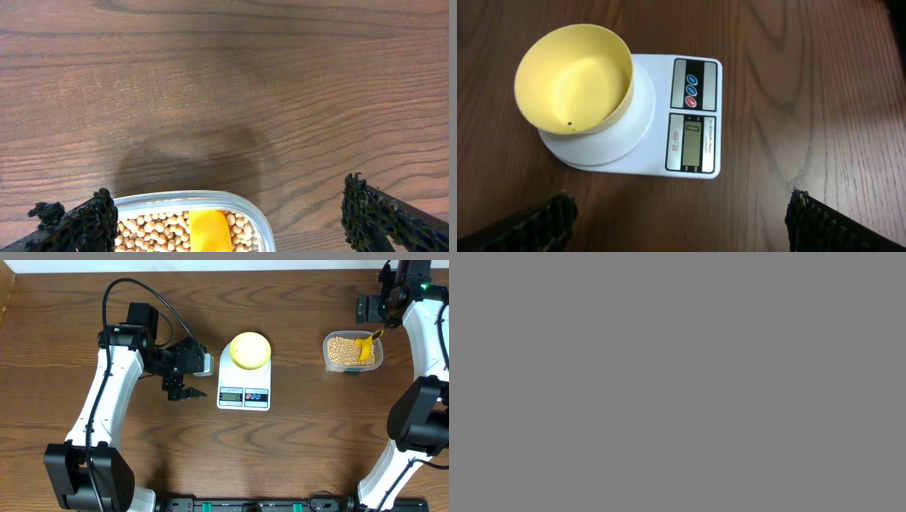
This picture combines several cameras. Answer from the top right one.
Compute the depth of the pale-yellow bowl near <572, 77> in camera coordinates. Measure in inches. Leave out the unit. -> 10.5
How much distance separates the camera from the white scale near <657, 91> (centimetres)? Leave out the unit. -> 28.0
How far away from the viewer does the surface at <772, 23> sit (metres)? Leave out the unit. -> 0.322
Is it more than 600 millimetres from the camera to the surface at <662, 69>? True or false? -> false
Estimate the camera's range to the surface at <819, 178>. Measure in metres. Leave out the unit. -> 0.261
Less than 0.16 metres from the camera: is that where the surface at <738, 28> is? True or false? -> false
